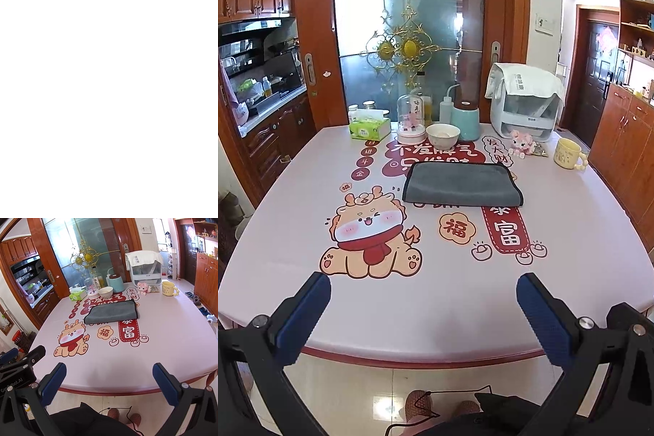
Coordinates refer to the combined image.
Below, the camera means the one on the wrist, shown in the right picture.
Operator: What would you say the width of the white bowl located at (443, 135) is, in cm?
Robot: 10.1 cm
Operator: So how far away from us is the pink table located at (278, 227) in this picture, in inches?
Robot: 19.1 in
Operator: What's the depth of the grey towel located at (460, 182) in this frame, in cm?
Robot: 57.4 cm
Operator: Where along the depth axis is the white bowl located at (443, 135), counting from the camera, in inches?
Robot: 28.5 in
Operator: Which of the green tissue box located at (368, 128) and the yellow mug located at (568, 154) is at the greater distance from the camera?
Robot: The green tissue box
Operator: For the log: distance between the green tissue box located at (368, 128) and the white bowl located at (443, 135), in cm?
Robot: 27.1 cm
